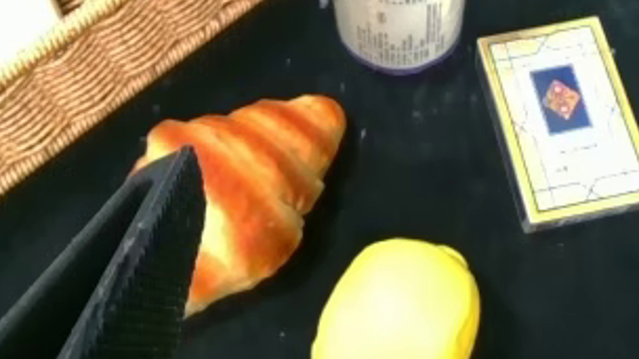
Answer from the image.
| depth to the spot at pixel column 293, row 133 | 30.6cm |
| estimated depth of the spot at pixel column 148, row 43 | 33.6cm |
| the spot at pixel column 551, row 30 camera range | 32.3cm |
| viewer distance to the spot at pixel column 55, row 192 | 34.4cm |
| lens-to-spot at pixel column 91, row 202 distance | 34.0cm |
